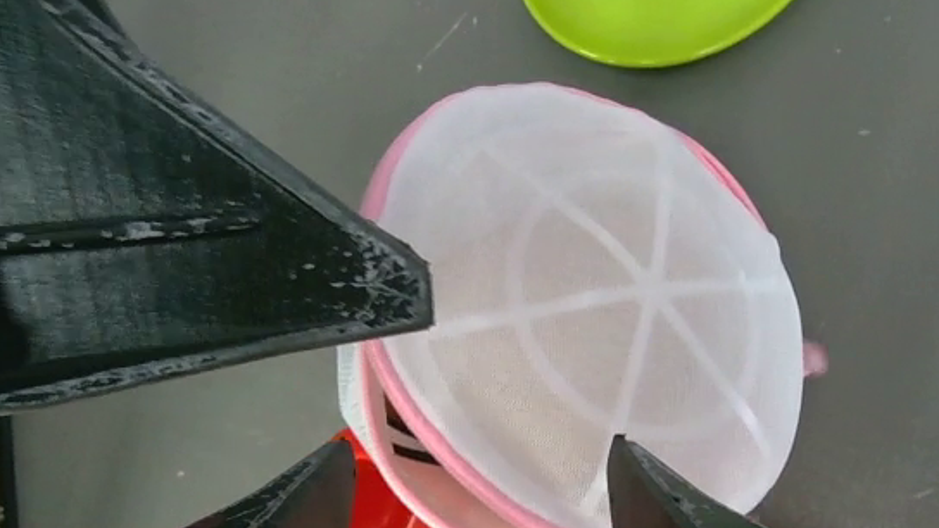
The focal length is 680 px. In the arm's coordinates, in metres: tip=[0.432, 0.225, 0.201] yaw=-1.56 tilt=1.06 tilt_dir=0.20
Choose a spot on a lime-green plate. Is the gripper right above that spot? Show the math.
Lime-green plate: pixel (625, 4)
Where the gripper would land: (534, 458)
Gap right in the picture ~ 0.016 m
Gap up in the picture ~ 0.222 m
Picture right, in the arm's axes = (cos(yaw), sin(yaw)) = (cos(-1.56), sin(-1.56)) = (0.011, -1.000)
Picture up, in the arm's axes = (-sin(yaw), cos(yaw)) = (1.000, 0.011)
Move = gap right * picture right + gap up * picture up = 0.016 * (0.011, -1.000) + 0.222 * (1.000, 0.011) = (0.222, -0.014) m
Goal = tip + move = (0.432, 0.225) + (0.222, -0.014) = (0.654, 0.211) m
Length of the move = sqrt(0.222**2 + (-0.014)**2) = 0.222 m
Lined up (within 0.02 m)? 0.222 >= 0.02, so no
